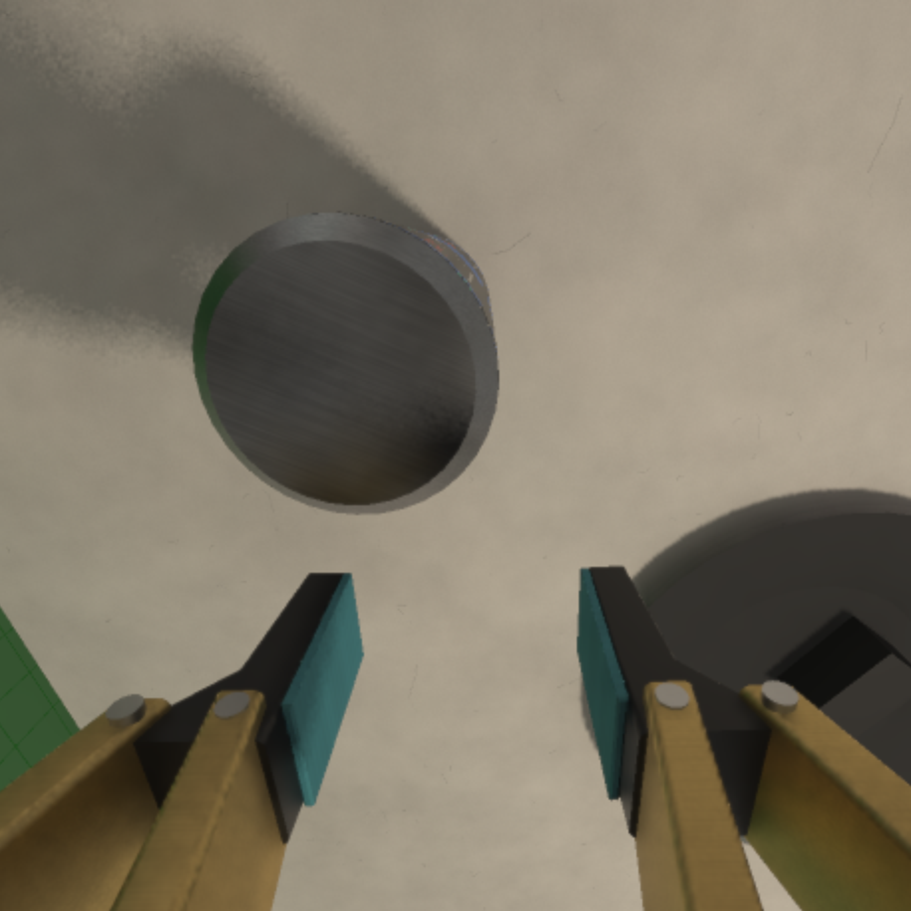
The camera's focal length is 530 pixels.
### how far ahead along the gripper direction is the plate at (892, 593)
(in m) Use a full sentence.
The fingertips would draw even with the plate at (892, 593) after a forward move of 0.128 m.

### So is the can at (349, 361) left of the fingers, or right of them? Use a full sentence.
Horizontally, the can at (349, 361) is offset from the gripper to the left.

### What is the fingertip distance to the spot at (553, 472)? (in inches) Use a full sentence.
The distance separating the spot at (553, 472) from the fingertips is 5.3 in.

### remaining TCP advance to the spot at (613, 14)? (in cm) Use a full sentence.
The approach depth from the fingertips to the spot at (613, 14) is about 12.7 cm.

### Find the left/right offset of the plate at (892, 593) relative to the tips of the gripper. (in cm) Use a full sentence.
Measured sideways from the fingers, the position of the plate at (892, 593) is 20.6 cm to the right.

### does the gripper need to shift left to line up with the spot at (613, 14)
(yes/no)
No.

